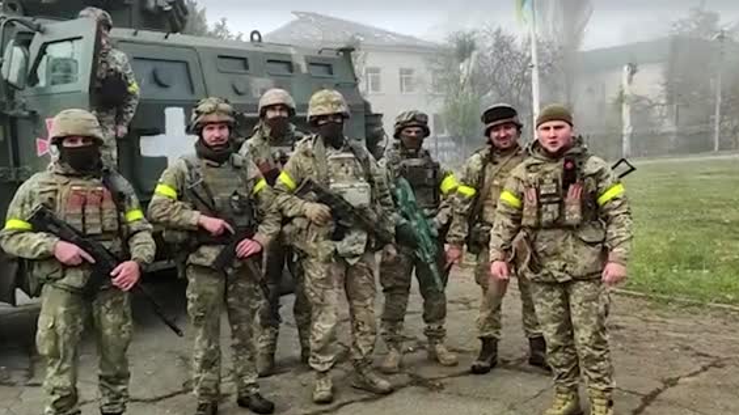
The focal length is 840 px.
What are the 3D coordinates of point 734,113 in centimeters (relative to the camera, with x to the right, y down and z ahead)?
(438, -113, 1007)

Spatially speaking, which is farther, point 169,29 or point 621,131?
point 621,131

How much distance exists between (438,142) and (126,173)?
24220mm

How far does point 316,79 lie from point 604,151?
36.8ft

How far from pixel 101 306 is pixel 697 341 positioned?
398 cm

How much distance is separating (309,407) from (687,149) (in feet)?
34.3

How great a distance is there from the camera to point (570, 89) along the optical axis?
39.3 ft

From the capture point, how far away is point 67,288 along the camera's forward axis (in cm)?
381

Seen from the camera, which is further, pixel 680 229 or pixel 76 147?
pixel 680 229

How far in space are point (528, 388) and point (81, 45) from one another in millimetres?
3706

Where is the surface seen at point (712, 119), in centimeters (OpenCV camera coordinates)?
(451, -115, 1105)

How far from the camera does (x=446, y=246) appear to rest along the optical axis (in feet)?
17.6

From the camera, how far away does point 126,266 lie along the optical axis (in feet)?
12.6

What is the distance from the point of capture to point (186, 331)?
6.31 meters

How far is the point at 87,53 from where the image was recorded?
5.71 meters

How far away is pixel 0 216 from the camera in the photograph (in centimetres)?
548

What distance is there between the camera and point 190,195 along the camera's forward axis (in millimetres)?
4259

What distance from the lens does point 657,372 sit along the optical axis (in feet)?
16.6

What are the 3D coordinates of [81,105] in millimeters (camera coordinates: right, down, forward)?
(-1914, -680, 5615)

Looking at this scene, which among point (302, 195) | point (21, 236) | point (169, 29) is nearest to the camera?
point (21, 236)

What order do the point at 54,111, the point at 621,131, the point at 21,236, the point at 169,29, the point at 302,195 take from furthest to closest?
the point at 621,131
the point at 169,29
the point at 54,111
the point at 302,195
the point at 21,236

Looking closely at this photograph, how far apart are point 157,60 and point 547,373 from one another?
12.5 ft
